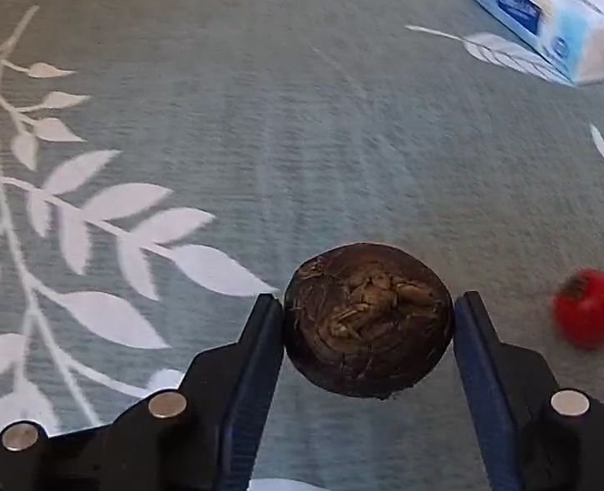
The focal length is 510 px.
Determine the distance from the spot at pixel x=301, y=335 to the grey-green leaf-print cloth at x=209, y=126. Report lengths in cm. 15 centimeters
Depth estimate for the grey-green leaf-print cloth at x=209, y=126, please. Report lengths in cm. 24 centimeters
How far apart, point to point, are the spot at pixel x=522, y=281 and the spot at pixel x=533, y=30? Report lengths in cm. 19 centimeters
how far apart the spot at pixel x=581, y=324 and the spot at pixel x=433, y=156
Report lengths in cm. 11 centimeters
I want to know how far the spot at pixel x=301, y=335 is from the camera. Report lengths in cm. 12 centimeters
Find the distance between the spot at pixel x=488, y=386 and the spot at pixel x=349, y=338. Report lengths in cm. 4 centimeters
Which has more distance from the camera: the spot at pixel x=488, y=386 or the spot at pixel x=433, y=156? The spot at pixel x=433, y=156
10 centimeters: is the spot at pixel x=581, y=324 farther than that from the camera? True or false? True
